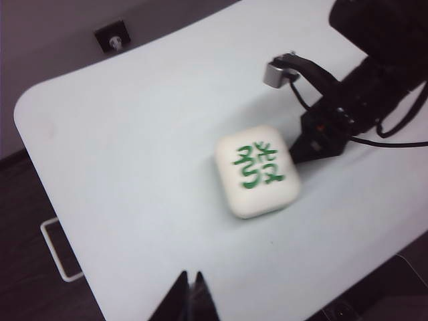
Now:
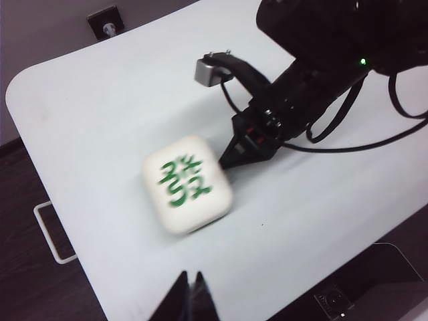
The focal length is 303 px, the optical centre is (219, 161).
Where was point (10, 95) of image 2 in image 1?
[18, 112]
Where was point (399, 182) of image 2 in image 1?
[408, 198]
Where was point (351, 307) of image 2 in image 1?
[359, 319]
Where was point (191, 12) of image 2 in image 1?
[197, 28]
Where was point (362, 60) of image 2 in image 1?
moved
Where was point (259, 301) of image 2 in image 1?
out of view
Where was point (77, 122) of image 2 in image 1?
[85, 138]
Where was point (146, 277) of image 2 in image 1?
[153, 296]
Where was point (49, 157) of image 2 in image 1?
[57, 174]
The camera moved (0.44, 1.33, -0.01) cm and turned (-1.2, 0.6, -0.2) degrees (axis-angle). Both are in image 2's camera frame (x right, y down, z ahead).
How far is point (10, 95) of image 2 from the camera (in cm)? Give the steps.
In image 1: (18, 112)
Lens distortion: small
With the camera's turn undone = (18, 112) rotated by (1.2, -0.6, 0.2) degrees = (13, 104)
Disparity in y = 104 - 95 = 9 px, too small to triangulate
Depth ~ 43.2 cm
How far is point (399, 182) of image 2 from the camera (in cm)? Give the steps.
In image 1: (408, 198)
Lens distortion: small
With the camera's turn undone = (408, 198) rotated by (1.2, -0.6, 0.2) degrees = (403, 192)
Disparity in y = 192 - 182 = 10 px
Pixels from centre = 192 - 161 = 31 px
Depth = (focal length * move down - pixels from centre * move ahead) / disparity = (303 * 1.33 - 31 * (-0.01)) / 10 = (402.99 - (-0.31)) / 10 = 403.3 / 10 = 40.3 cm
